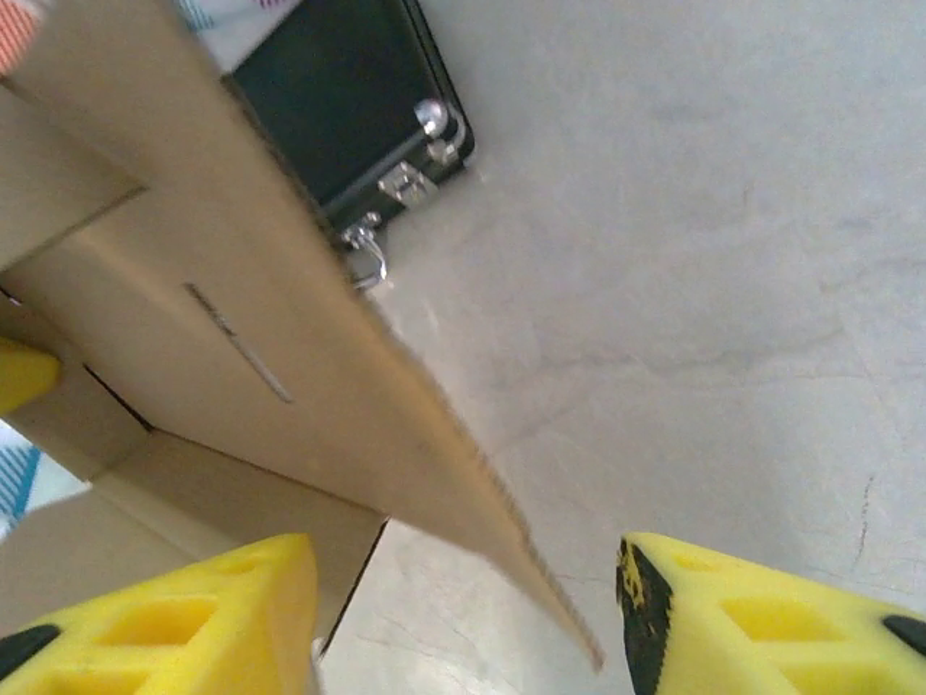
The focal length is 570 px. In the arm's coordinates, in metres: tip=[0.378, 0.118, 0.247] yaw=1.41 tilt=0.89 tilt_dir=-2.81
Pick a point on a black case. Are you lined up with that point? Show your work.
Black case: pixel (340, 109)
Going straight down, the gripper lands at: (698, 532)
Gap right in the picture ≈ -0.192 m
Gap up in the picture ≈ 0.289 m
Picture right, in the arm's axes = (cos(yaw), sin(yaw)) = (cos(1.41), sin(1.41)) = (0.160, 0.987)
Picture up, in the arm's axes = (-sin(yaw), cos(yaw)) = (-0.987, 0.160)
Move = gap right × picture right + gap up × picture up = -0.192 × (0.160, 0.987) + 0.289 × (-0.987, 0.160) = (-0.316, -0.143) m
New position = tip + move = (0.378, 0.118) + (-0.316, -0.143) = (0.062, -0.025) m
Distance to move = √((-0.316)² + (-0.143)²) = 0.347 m
Lined up (within 0.02 m)? 0.347 ≥ 0.02, so no
